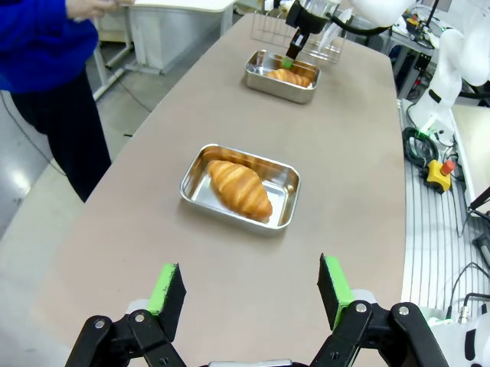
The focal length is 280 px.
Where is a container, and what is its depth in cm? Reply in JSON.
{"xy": [281, 181], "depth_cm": 51.2}
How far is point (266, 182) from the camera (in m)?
0.522
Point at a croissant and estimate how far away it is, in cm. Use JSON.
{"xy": [239, 186], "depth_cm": 46.5}
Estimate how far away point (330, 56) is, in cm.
82.9
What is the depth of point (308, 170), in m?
0.551
